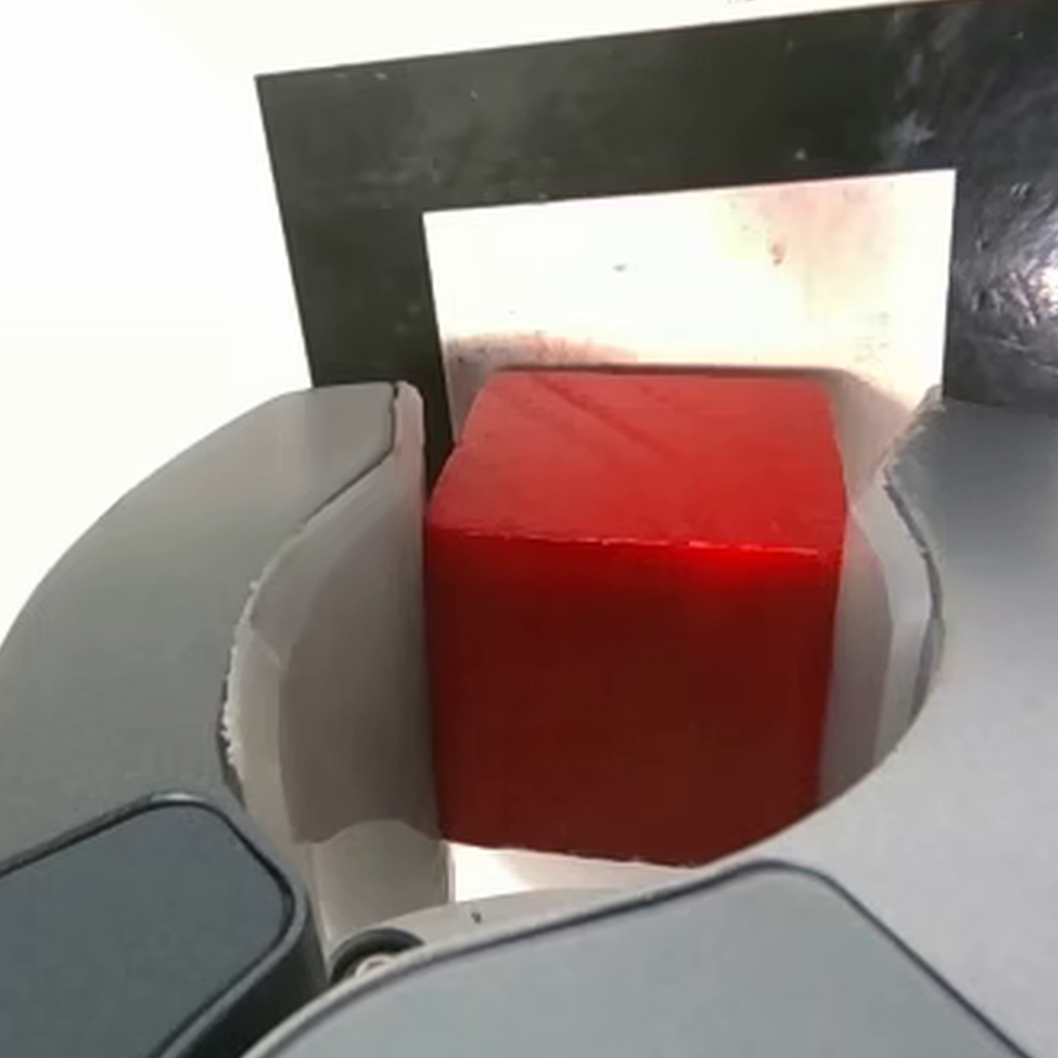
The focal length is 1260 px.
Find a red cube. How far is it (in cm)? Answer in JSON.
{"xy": [636, 530], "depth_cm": 11.4}
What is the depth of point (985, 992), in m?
0.06
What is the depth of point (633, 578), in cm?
11.3
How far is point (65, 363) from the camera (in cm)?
17.0
